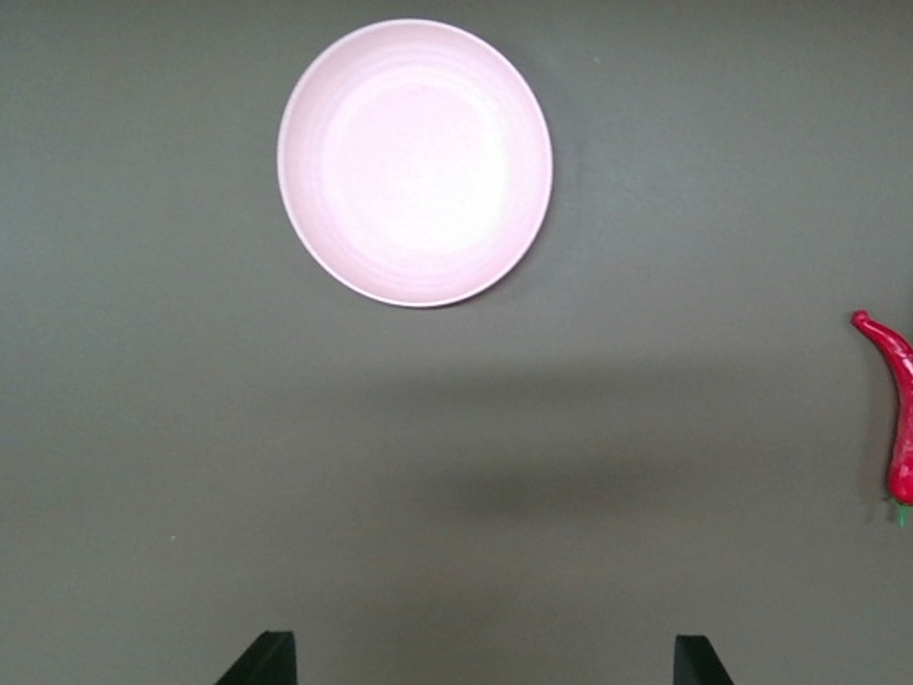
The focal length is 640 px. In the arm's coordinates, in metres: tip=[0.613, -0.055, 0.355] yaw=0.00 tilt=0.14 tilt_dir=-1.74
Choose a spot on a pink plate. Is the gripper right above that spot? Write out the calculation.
Pink plate: pixel (414, 153)
Where the gripper would land: (525, 380)
Gap right in the picture ~ -0.080 m
Gap up in the picture ~ 0.174 m
Picture right, in the arm's axes = (cos(yaw), sin(yaw)) = (cos(0.00), sin(0.00)) = (1.000, 0.000)
Picture up, in the arm's axes = (-sin(yaw), cos(yaw)) = (0.000, 1.000)
Move = gap right * picture right + gap up * picture up = -0.080 * (1.000, 0.000) + 0.174 * (0.000, 1.000) = (-0.080, 0.174) m
Goal = tip + move = (0.613, -0.055) + (-0.080, 0.174) = (0.533, 0.119) m
Distance to move = sqrt((-0.080)**2 + 0.174**2) = 0.192 m
Lined up (within 0.02 m)? 0.192 >= 0.02, so no
